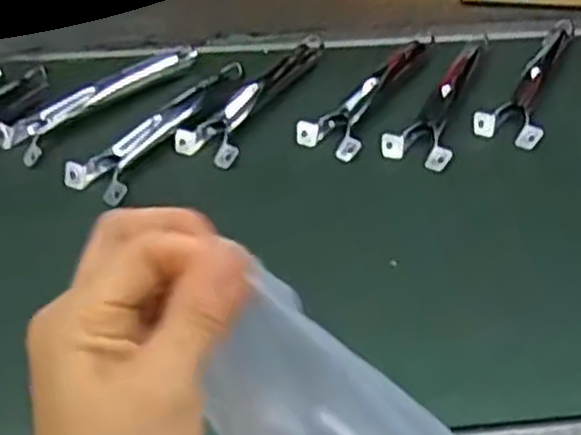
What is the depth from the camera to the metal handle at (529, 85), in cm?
77.7
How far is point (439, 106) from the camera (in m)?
0.734
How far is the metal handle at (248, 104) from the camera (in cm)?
73.7
